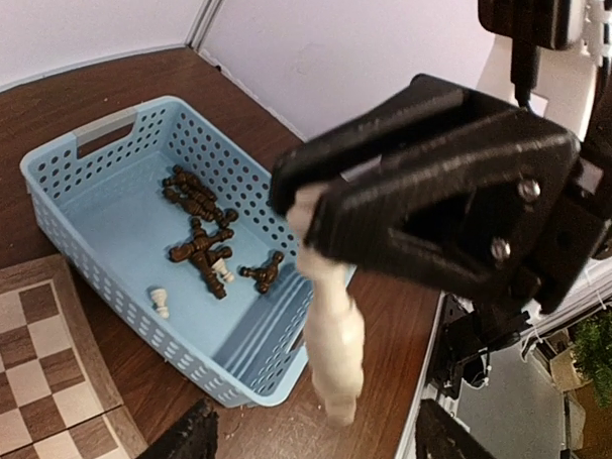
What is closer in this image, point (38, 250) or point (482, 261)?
point (482, 261)

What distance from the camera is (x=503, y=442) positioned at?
1.412 feet

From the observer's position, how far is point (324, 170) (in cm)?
8.8

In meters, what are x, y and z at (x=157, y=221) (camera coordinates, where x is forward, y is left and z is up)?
(0.353, 0.165, 0.010)

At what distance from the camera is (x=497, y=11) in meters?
0.087

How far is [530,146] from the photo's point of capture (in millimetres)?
79

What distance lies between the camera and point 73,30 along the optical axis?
0.385 meters

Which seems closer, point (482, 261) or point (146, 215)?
point (482, 261)

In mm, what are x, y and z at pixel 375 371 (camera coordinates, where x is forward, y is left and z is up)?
(396, -87, -179)

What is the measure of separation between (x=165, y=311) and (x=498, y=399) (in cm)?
56.2

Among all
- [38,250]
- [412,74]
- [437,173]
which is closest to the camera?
[437,173]

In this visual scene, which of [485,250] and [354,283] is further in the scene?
[354,283]

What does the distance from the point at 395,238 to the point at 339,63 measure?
58.7 cm

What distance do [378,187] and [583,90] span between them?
9.5cm

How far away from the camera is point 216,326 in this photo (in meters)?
0.322

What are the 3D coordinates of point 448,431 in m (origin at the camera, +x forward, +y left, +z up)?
(0.069, -0.035, -0.050)

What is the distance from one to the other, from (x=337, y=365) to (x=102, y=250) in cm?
29.6

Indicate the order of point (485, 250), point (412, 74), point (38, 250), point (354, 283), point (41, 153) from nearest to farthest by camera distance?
point (485, 250) < point (41, 153) < point (38, 250) < point (354, 283) < point (412, 74)

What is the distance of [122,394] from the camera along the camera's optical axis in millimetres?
236

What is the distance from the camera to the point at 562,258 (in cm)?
9.8

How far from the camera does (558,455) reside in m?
0.488

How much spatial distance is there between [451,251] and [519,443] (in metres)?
0.613

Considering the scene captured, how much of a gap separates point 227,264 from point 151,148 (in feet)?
0.591
